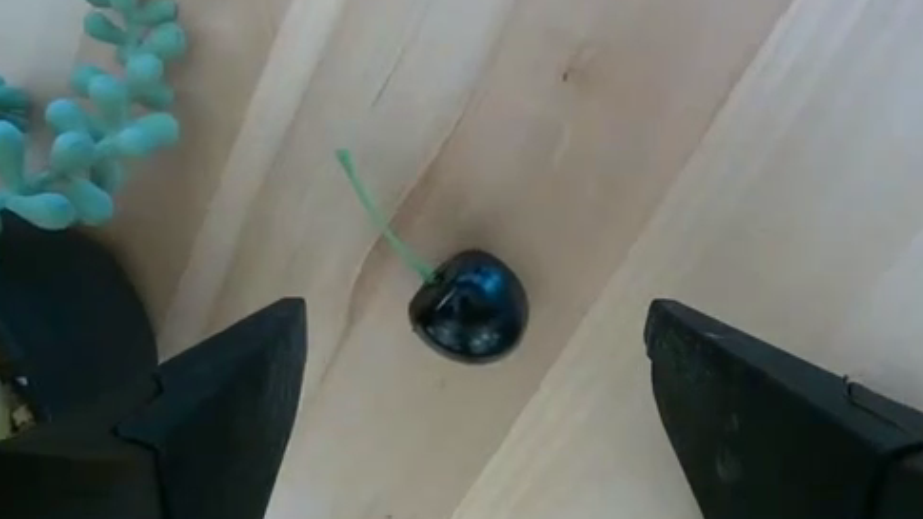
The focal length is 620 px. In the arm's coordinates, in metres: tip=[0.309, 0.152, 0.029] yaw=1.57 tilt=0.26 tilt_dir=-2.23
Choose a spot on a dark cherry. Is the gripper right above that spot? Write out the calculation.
Dark cherry: at (469, 305)
Going straight down, the gripper lands at: (490, 302)
Error right in the picture ≈ -0.004 m
Error up in the picture ≈ -0.001 m
Picture right, in the arm's axes = (cos(yaw), sin(yaw)) = (cos(1.57), sin(1.57)) = (0.001, 1.000)
Picture up, in the arm's axes = (-sin(yaw), cos(yaw)) = (-1.000, 0.001)
Move = error right × picture right + error up × picture up = -0.004 × (0.001, 1.000) + (-0.001) × (-1.000, 0.001) = (0.001, -0.004) m
Target = tip + move = (0.309, 0.152) + (0.001, -0.004) = (0.310, 0.148) m
Distance to move = √(0.001² + (-0.004)²) = 0.004 m
Lined up (within 0.02 m)? 0.004 < 0.02, so yes
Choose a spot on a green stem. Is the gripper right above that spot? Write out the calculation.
Green stem: at (413, 263)
Going straight down, the gripper lands at: (490, 302)
Error right in the picture ≈ -0.019 m
Error up in the picture ≈ 0.004 m
Picture right, in the arm's axes = (cos(yaw), sin(yaw)) = (cos(1.57), sin(1.57)) = (0.001, 1.000)
Picture up, in the arm's axes = (-sin(yaw), cos(yaw)) = (-1.000, 0.001)
Move = error right × picture right + error up × picture up = -0.019 × (0.001, 1.000) + 0.004 × (-1.000, 0.001) = (-0.004, -0.019) m
Target = tip + move = (0.309, 0.152) + (-0.004, -0.019) = (0.305, 0.133) m
Distance to move = √((-0.004)² + (-0.019)²) = 0.019 m
Lined up (within 0.02 m)? 0.019 < 0.02, so yes
